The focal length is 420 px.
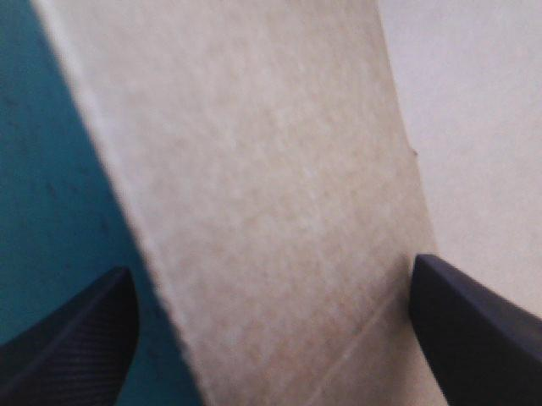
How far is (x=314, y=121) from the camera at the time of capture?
4.01 inches

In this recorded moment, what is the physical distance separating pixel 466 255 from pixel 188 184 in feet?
0.494

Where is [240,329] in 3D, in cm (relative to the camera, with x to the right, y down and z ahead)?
(-0.5, 2.7, 7.5)

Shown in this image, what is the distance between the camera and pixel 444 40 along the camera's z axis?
0.164m

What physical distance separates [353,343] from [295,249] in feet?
0.104

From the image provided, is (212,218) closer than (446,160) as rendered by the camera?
Yes

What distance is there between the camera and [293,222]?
0.090 m

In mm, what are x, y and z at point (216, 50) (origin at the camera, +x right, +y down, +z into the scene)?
(-10, -25, 79)

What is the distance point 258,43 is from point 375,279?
0.227ft

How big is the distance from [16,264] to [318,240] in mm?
145

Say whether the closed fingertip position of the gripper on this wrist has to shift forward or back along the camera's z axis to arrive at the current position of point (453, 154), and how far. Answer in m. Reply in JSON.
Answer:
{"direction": "forward", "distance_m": 0.053}

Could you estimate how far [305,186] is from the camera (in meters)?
0.095

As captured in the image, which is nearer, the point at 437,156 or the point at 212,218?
the point at 212,218

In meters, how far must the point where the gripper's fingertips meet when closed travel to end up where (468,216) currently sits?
0.102

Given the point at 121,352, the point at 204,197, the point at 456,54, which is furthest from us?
the point at 456,54

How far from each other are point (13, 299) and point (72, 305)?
11.1cm

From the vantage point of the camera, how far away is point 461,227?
17.8cm

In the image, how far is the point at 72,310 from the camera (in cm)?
9.2

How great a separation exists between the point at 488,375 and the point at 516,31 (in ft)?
0.448

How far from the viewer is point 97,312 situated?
0.096 metres

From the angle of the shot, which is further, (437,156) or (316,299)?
(437,156)

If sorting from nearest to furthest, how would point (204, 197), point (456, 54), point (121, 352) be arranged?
1. point (204, 197)
2. point (121, 352)
3. point (456, 54)

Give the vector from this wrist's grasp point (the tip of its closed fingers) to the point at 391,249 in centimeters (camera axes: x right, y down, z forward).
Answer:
(3.5, -1.1, 0.5)

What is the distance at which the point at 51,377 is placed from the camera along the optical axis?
0.251ft

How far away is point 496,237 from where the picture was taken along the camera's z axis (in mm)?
178

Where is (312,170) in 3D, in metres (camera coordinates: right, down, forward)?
(0.011, -0.003, 0.098)

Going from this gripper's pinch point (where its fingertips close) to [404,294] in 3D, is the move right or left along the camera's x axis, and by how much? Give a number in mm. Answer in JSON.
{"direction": "right", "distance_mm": 39}
